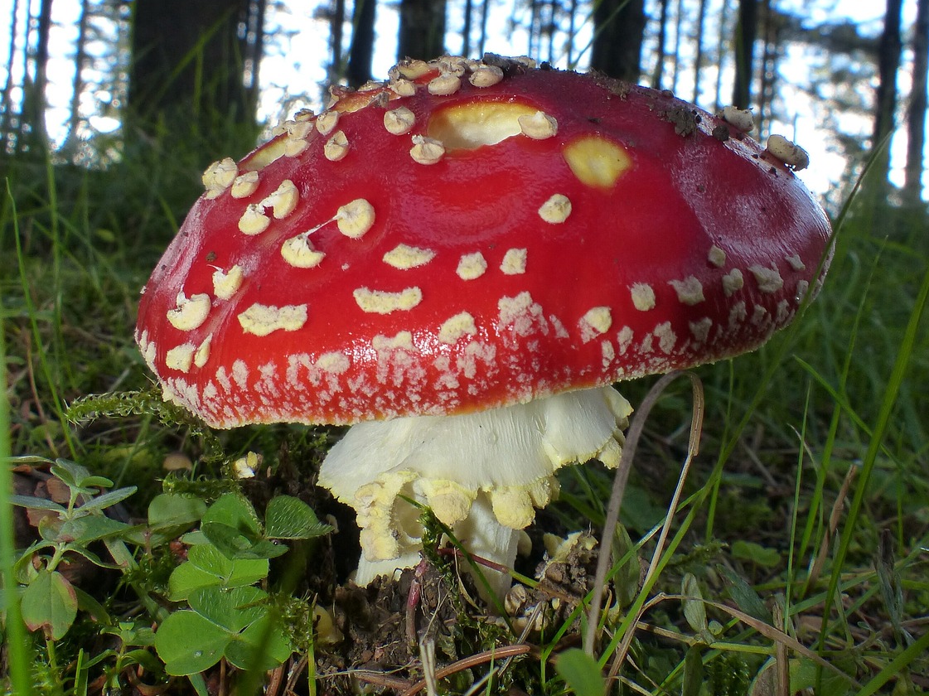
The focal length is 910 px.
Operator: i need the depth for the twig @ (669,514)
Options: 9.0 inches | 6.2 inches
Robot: 6.2 inches
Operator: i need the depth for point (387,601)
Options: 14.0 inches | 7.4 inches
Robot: 7.4 inches
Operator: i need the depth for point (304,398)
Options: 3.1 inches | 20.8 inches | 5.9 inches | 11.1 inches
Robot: 5.9 inches
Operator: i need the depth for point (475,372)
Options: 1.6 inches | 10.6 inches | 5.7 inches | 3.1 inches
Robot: 5.7 inches
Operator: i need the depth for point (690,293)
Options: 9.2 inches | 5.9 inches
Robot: 5.9 inches
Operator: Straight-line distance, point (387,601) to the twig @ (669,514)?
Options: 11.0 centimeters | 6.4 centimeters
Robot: 6.4 centimeters
